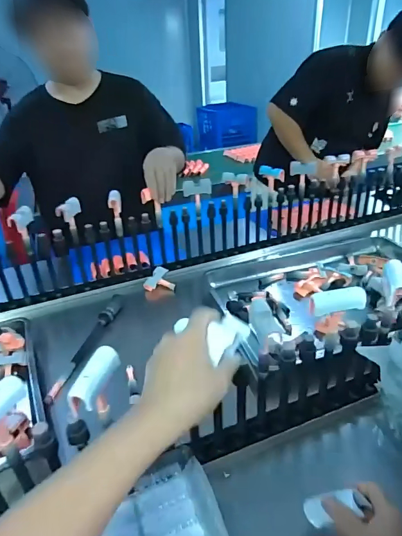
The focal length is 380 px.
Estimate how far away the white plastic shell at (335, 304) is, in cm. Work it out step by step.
Opposite edges: (310, 306), (366, 296)
True size ≈ 8.1 cm
Apparent size = √((366 − 310)² + (306 − 296)²) = 57 px
Depth = focal length × true size / apparent size = 380 × 8.1 / 57 = 54.0 cm
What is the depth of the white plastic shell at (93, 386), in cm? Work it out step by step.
Opposite edges: (113, 348), (72, 416)
True size ≈ 9.2 cm
Apparent size = √((113 − 72)² + (416 − 348)²) = 79 px
Depth = focal length × true size / apparent size = 380 × 9.2 / 79 = 44.3 cm
